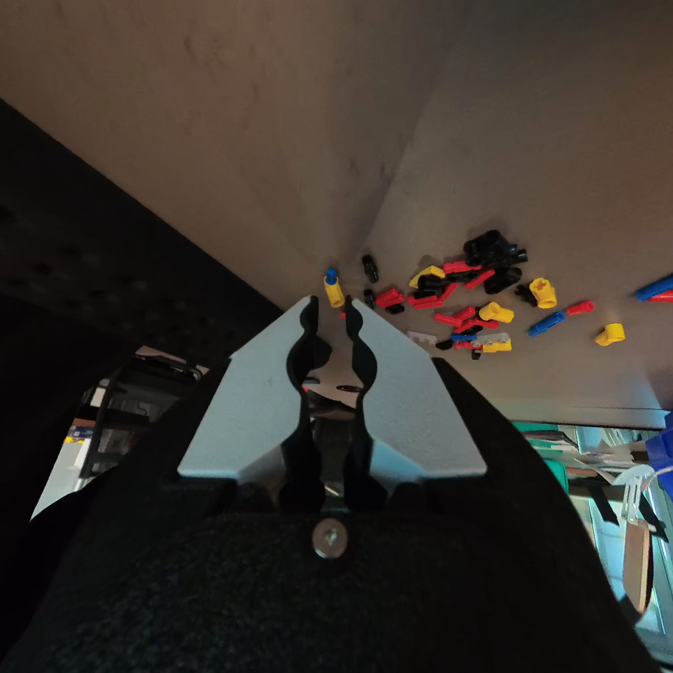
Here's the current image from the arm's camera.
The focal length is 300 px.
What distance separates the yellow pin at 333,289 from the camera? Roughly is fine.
Roughly 0.15 metres from the viewpoint.
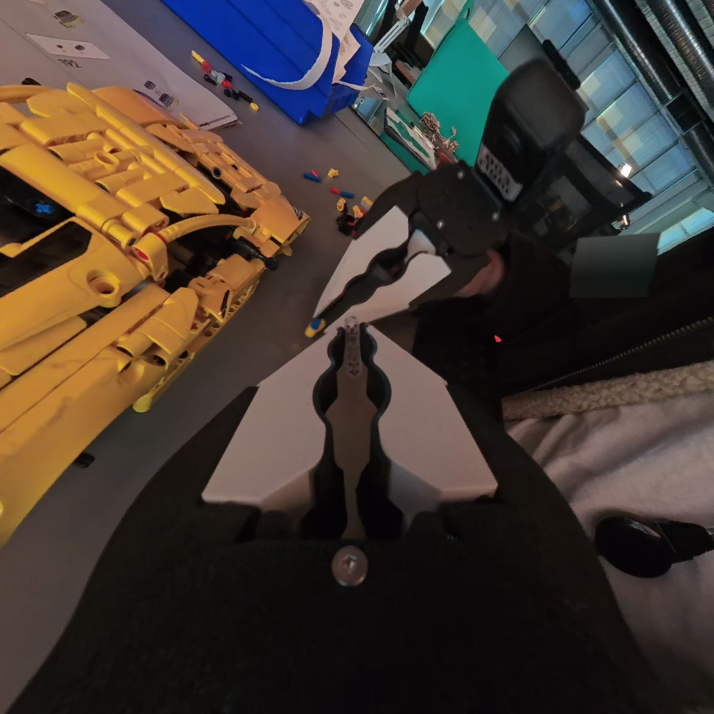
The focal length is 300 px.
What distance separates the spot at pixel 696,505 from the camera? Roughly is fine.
Roughly 0.18 metres from the viewpoint.
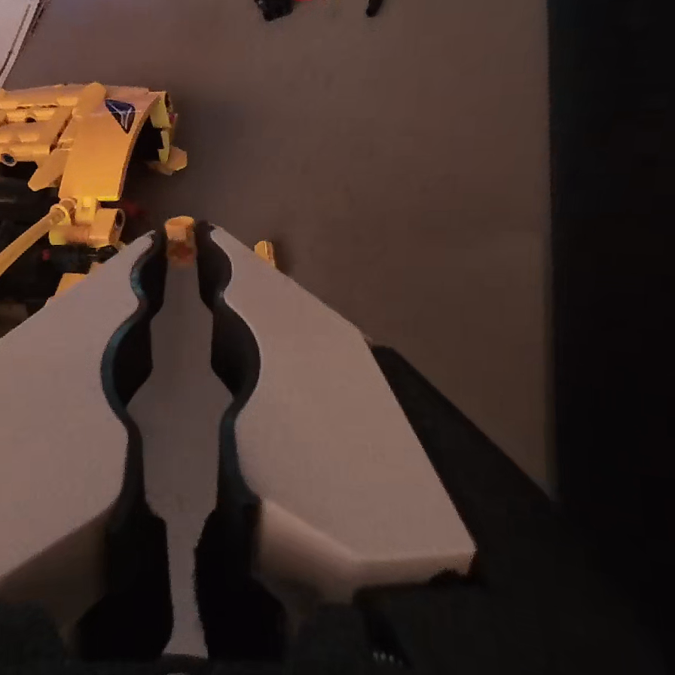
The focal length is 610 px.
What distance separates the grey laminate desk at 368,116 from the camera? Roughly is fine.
Roughly 0.26 metres from the viewpoint.
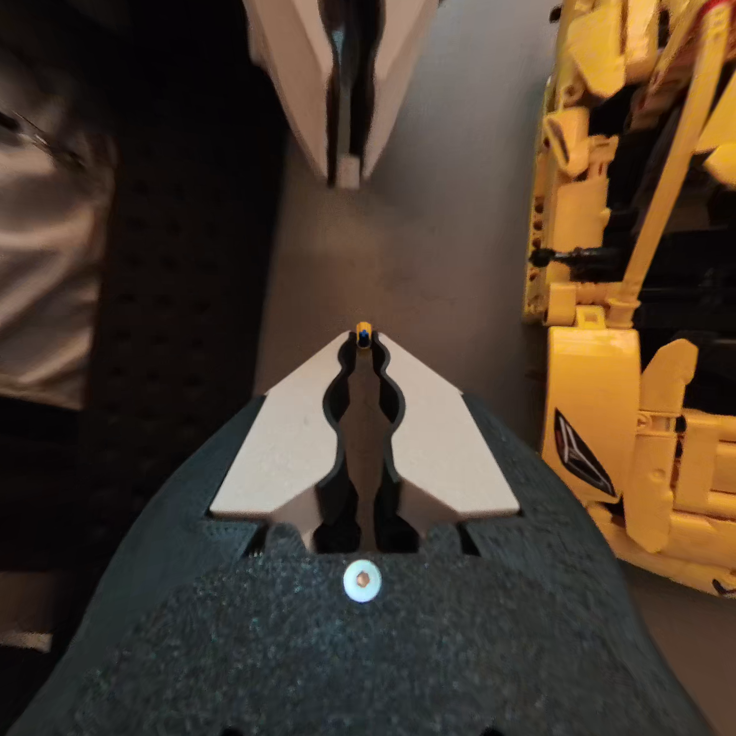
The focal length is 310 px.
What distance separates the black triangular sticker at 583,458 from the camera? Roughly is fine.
Roughly 0.10 metres from the viewpoint.
